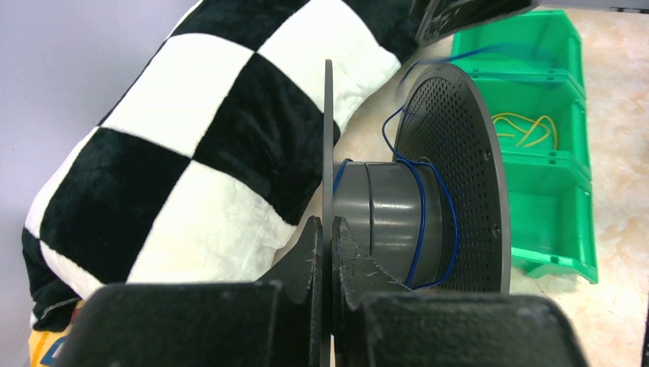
A string stretched from the surface at 456,139 to the surface at 617,108 would measure 47 centimetres.
In this image, the depth of the surface at 590,318 is roughly 36 centimetres.
The surface at 31,280 appears at a camera distance of 47 centimetres.
The z-distance from the camera to the surface at 617,108 is 46 centimetres.
Comparing how far the surface at 435,206 and the surface at 274,151 are from the camera, the farther is the surface at 274,151.
The estimated distance from the surface at 631,300 to the surface at 31,280 is 77 centimetres.
The distance from the camera to the surface at 631,300 is 36 centimetres.
